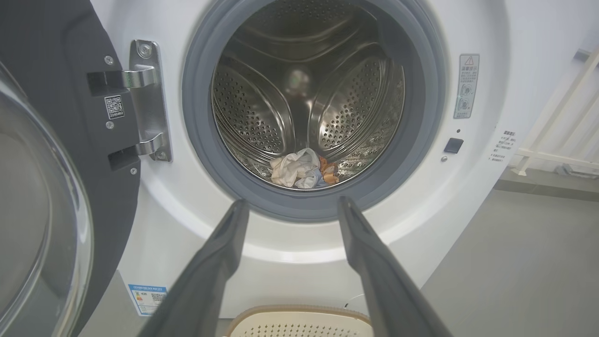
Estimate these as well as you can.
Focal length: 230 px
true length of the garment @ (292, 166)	101 mm.
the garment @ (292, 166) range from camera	459 mm.
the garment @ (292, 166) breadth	50 mm.
